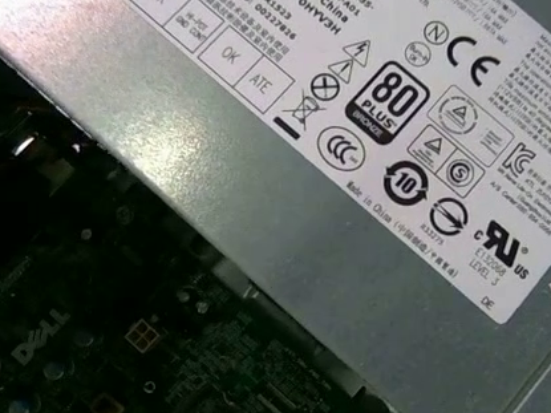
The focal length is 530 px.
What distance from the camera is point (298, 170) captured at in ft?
0.264

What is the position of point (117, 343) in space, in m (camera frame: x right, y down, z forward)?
(-0.064, 0.055, 0.215)

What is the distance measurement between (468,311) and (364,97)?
36 mm

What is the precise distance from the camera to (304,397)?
210 mm

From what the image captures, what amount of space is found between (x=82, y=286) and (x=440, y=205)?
0.584 ft

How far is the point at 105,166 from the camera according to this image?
23.0cm

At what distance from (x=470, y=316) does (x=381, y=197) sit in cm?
2.2

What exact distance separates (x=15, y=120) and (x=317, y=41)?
0.476 feet

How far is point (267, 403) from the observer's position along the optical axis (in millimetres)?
209

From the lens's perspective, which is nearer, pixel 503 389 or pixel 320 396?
pixel 503 389

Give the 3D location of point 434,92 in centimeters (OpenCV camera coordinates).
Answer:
(2.5, -1.8, 8.2)

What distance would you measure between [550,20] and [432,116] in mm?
27

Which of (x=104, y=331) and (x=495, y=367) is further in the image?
(x=104, y=331)

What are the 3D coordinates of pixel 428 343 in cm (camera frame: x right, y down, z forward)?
(2.3, 2.0, 7.5)

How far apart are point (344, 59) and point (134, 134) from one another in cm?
3.4

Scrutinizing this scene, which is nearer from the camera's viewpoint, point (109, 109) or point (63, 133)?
point (109, 109)

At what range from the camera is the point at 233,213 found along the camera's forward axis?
0.261 ft

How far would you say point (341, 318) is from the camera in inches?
2.99

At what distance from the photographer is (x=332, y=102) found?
0.270 ft

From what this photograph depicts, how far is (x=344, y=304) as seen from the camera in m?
0.076

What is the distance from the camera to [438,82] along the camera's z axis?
0.271 ft
